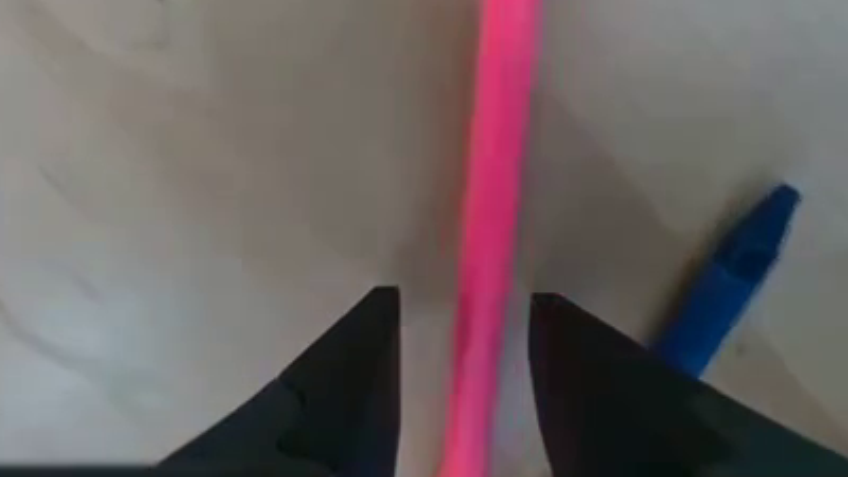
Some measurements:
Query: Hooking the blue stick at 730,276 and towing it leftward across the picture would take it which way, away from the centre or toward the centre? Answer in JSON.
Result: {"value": "toward the centre"}
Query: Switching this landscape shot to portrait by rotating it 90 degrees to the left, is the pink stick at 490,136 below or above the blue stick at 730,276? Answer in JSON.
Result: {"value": "below"}
